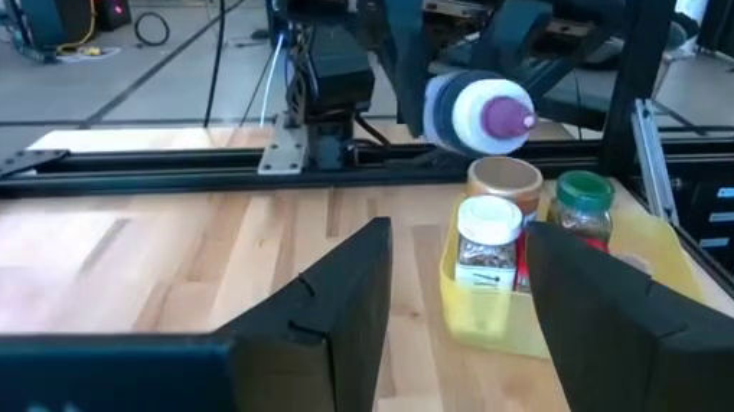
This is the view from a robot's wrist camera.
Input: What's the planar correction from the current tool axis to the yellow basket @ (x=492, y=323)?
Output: Right: 4.4 centimetres and down: 17.5 centimetres
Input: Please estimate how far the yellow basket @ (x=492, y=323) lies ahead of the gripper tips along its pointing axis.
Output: 18.3 centimetres
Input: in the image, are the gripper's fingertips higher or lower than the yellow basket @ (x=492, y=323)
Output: Higher
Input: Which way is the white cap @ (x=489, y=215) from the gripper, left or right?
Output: Right
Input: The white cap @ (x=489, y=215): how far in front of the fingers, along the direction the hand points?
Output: 19.6 centimetres
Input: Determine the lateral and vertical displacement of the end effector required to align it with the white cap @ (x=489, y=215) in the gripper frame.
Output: Right: 3.9 centimetres and down: 9.4 centimetres
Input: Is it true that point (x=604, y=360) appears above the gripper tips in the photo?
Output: No
